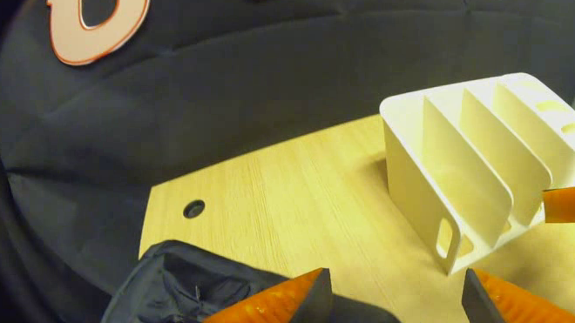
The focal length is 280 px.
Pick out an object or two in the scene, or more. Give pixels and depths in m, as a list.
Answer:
- white bookshelf (488,171): 0.276 m
- wooden table (270,198): 0.555 m

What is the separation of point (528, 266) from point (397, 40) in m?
0.58

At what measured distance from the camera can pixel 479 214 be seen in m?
0.32

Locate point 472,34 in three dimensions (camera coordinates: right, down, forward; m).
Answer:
(0.427, -0.380, 0.517)

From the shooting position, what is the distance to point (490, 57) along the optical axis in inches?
22.36

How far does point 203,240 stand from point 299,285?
17.21 inches

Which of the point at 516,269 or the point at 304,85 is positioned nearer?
the point at 516,269

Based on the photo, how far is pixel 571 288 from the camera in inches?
7.69

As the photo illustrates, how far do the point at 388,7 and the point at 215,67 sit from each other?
38.1 cm

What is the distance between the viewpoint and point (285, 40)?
0.52 metres

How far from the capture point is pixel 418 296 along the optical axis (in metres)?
0.30

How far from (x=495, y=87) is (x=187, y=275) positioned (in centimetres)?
63.9

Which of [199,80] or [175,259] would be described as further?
[199,80]

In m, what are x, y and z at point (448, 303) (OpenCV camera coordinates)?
(0.192, 0.217, 0.276)

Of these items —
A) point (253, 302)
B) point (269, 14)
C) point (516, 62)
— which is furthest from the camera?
point (516, 62)

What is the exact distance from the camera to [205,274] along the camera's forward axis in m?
0.37

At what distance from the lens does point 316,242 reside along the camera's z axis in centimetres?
43.5

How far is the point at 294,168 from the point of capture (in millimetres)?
613
